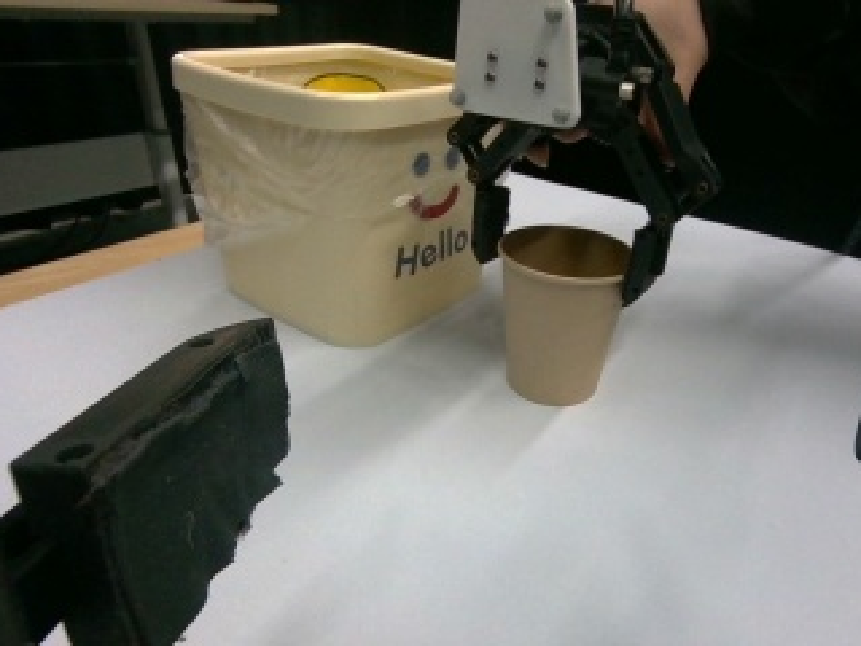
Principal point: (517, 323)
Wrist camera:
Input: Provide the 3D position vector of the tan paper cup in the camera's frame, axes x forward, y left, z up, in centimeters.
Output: 34.3, -2.9, 3.6
